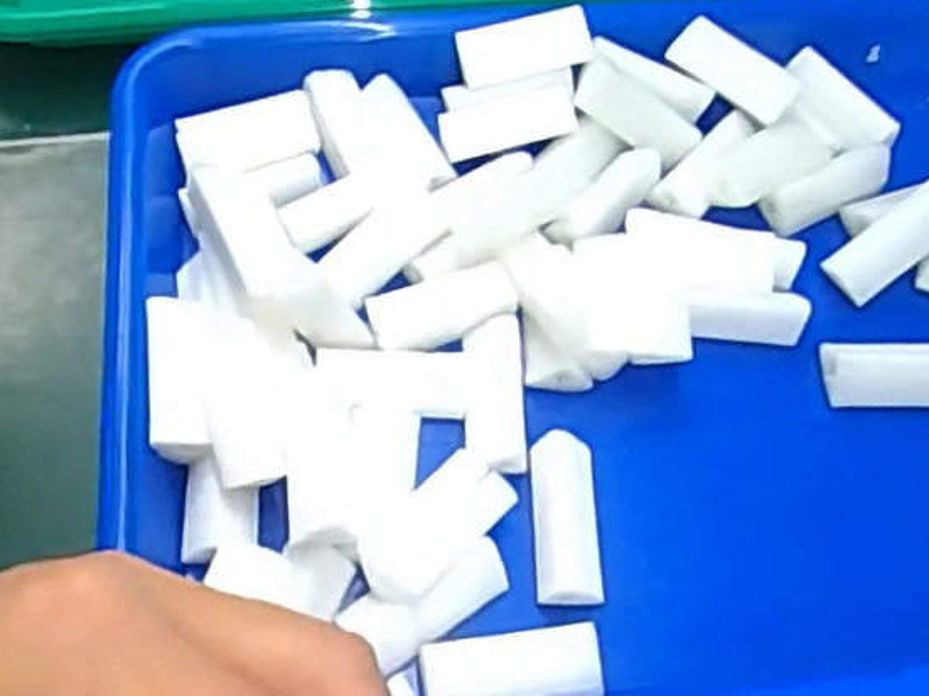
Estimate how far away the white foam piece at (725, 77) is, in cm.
37.7
